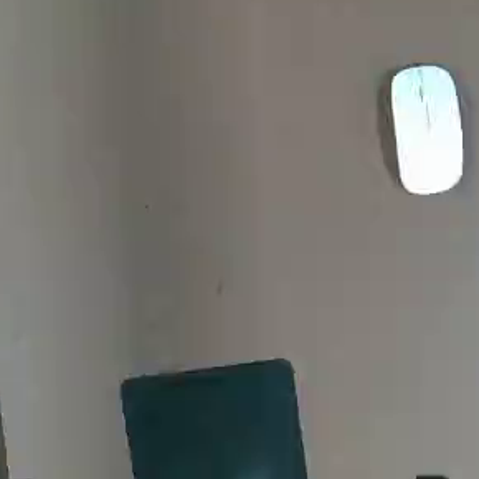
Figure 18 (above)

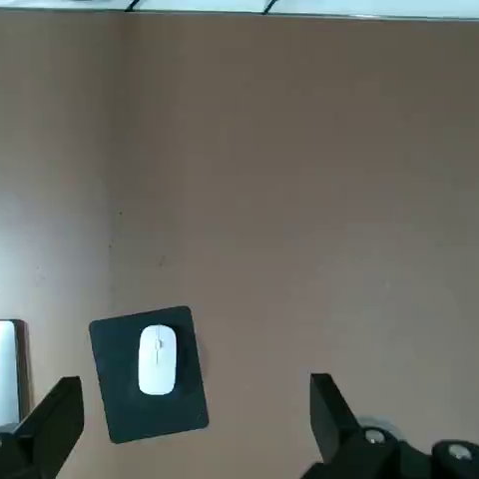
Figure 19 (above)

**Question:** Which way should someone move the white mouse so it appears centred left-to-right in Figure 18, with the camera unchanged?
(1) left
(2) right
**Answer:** 1

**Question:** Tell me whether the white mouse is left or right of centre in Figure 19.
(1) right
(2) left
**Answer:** 2

